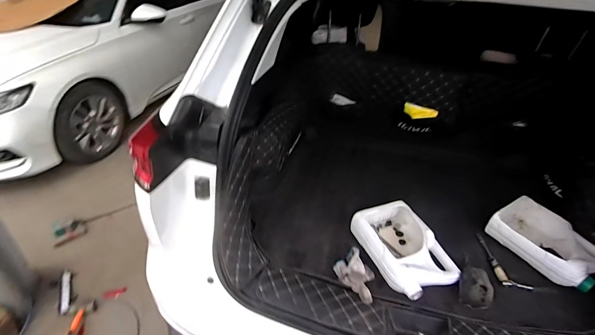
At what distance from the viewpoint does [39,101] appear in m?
2.19

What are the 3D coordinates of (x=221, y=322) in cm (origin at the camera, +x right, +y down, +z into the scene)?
(-21.2, 43.2, 91.6)

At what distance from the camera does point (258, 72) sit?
2.662ft

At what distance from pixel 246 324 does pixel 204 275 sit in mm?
181

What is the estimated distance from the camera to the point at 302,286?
2.978ft

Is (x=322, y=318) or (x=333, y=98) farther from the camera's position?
(x=333, y=98)

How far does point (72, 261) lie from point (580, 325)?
90.40 inches

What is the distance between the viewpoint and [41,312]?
1575 millimetres

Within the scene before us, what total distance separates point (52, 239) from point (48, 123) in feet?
2.71

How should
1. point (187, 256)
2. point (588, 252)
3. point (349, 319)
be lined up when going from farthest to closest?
point (588, 252)
point (187, 256)
point (349, 319)

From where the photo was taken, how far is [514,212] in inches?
47.33

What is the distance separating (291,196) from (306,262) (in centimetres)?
30.2

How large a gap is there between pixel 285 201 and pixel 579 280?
923 mm

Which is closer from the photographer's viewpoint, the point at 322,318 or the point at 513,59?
the point at 322,318

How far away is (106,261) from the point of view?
1910 millimetres

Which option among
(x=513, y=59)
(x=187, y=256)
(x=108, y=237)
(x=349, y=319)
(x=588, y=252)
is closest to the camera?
(x=349, y=319)

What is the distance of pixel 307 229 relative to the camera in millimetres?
1157

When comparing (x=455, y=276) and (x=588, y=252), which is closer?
(x=455, y=276)

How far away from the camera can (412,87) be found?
1.23m

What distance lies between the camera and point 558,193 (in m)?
1.19

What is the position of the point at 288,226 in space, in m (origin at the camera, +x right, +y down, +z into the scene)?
(-0.030, 0.210, 1.156)

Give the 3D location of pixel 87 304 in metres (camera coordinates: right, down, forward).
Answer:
(-1.033, 0.673, 1.621)

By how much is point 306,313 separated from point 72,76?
2457 mm
